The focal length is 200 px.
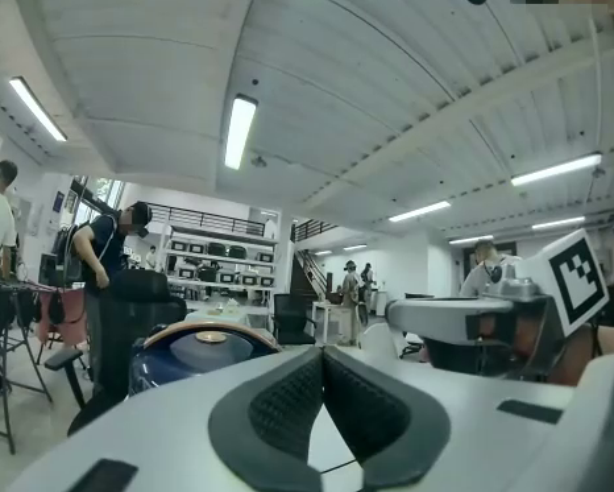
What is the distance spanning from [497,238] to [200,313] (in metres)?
6.226

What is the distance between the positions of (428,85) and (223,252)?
11.099 ft

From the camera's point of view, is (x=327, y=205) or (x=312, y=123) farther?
(x=327, y=205)

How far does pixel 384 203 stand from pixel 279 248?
2240mm

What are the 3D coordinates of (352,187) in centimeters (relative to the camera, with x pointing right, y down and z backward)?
(76.9, -100.1, -327.3)

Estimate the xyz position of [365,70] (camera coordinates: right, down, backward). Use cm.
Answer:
(46.3, -147.6, -130.7)

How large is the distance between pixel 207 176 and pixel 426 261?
4.743 metres

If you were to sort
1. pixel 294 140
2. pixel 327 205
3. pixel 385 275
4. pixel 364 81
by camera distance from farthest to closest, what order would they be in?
1. pixel 385 275
2. pixel 327 205
3. pixel 294 140
4. pixel 364 81

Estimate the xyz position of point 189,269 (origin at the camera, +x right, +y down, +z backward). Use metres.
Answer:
(-1.831, 0.357, -2.847)

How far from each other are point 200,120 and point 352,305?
139.59 inches

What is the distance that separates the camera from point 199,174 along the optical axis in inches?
122.73

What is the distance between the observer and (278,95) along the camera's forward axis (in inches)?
65.83

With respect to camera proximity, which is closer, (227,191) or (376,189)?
(376,189)

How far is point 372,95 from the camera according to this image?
154.9 centimetres

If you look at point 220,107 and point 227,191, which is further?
point 227,191

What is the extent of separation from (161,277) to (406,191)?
355.0 cm

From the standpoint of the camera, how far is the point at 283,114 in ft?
6.282

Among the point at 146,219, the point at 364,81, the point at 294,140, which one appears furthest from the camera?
the point at 294,140

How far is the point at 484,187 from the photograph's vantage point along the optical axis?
8.236ft

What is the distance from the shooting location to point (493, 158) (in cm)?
185.4

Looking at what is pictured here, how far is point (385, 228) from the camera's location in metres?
4.548

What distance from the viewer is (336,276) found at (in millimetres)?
5780

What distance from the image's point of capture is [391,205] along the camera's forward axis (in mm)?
3741
